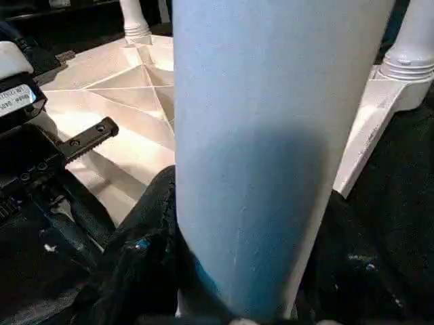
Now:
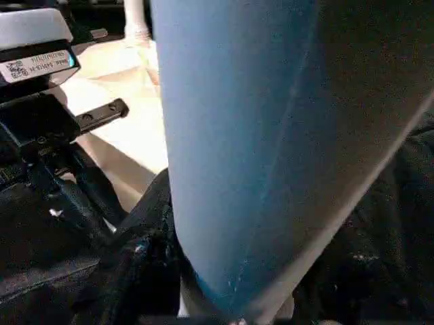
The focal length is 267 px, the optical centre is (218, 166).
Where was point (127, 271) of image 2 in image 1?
on the gripper
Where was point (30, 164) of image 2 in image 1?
[19, 201]
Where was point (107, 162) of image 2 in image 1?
[109, 176]
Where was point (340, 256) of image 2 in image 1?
on the gripper
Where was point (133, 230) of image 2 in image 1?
on the gripper
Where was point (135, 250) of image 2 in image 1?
on the gripper
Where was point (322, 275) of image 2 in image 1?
on the gripper
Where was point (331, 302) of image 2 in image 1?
on the gripper
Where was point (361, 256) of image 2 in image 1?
on the gripper
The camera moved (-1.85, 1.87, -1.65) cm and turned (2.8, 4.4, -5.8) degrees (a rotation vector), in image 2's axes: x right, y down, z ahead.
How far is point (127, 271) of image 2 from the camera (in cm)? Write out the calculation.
Match in image 1: it moves with the camera, so can't triangulate
Estimated depth ≈ 6.2 cm
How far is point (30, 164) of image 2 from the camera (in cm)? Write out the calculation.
Match in image 1: (19, 201)
Lens distortion: too large to triangulate
Estimated depth ≈ 17.9 cm
